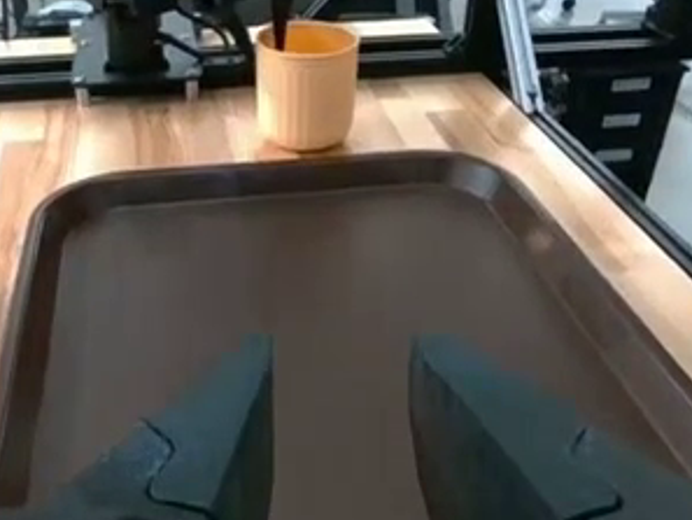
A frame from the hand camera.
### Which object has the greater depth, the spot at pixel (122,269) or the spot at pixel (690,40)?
the spot at pixel (690,40)

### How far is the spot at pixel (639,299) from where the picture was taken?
49.8cm

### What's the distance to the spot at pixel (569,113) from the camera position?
85.5cm

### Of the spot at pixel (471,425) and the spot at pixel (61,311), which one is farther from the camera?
the spot at pixel (61,311)

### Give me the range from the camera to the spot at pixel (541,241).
52.6cm

